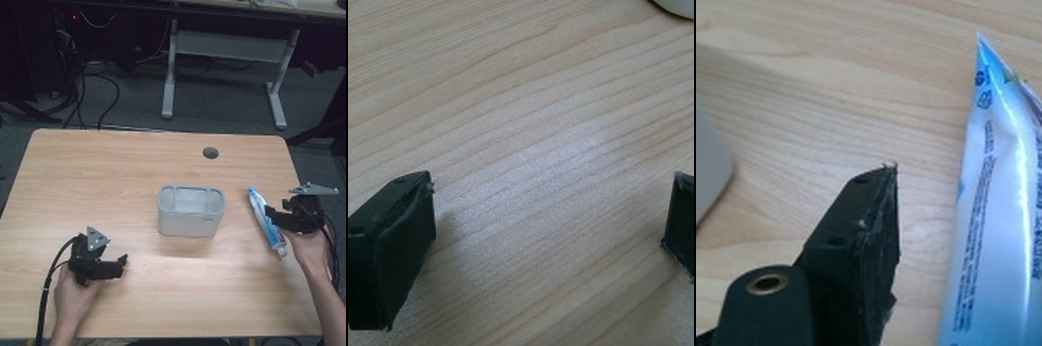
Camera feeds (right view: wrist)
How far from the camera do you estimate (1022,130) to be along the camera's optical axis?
0.164 m

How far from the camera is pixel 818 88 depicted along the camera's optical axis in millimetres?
249

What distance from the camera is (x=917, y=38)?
25.8 cm

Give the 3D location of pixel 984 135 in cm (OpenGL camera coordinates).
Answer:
(4.5, 1.5, -17.4)

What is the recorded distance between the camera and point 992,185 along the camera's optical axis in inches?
6.27

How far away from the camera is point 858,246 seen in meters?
0.079

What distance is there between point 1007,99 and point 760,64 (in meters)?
0.147

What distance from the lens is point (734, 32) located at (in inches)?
11.10

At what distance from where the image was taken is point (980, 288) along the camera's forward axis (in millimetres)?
142

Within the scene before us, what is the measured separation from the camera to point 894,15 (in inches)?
10.68

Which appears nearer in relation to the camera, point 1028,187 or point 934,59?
point 1028,187

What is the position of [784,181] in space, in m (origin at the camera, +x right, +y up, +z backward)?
(-0.037, -0.004, -0.221)

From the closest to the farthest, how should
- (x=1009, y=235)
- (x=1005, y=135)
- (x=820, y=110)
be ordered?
1. (x=1009, y=235)
2. (x=1005, y=135)
3. (x=820, y=110)

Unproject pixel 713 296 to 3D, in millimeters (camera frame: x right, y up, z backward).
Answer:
(-61, -50, -197)

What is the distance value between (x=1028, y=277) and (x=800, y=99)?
0.155 meters

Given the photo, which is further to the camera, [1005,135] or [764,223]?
[764,223]

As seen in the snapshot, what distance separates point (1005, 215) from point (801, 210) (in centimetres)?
9.7

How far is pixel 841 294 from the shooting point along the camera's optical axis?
3.10 inches

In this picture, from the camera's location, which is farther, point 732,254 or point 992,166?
point 732,254

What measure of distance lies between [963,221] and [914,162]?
60 millimetres

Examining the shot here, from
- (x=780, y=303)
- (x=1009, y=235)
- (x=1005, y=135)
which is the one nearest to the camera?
(x=780, y=303)

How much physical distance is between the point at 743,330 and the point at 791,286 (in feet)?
0.035

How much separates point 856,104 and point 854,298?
0.558ft
